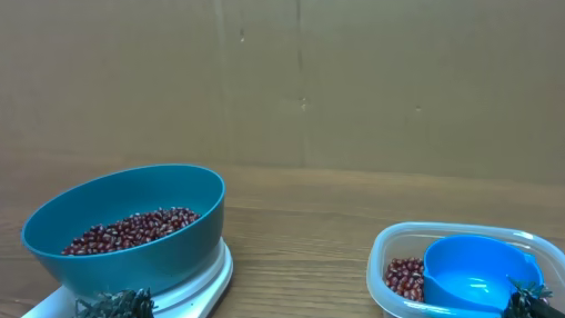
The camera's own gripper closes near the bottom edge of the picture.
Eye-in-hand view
Q: How far forward of the tool tip is the white scale seen at <185, 302>, along the tool axis?
A: 6.8in
Q: What lateral offset separates the bowl seen at <153, 266> from the gripper's fingertips?
A: left: 5.5in
Q: Advance the TCP 20in along its approach direction: would it remain short of the small blue scoop seen at <472, 261>? Return a boolean.
A: false
Q: The small blue scoop seen at <472, 261>, relative to the gripper: left side or right side?
A: right
Q: How far left or right should I steer the arm to line up with the white scale seen at <185, 302>?
A: left: 5.1in
Q: If the gripper moves 9in in the direction it points, is it still short of the bowl seen at <153, 266>, or not? Return a boolean.
A: false
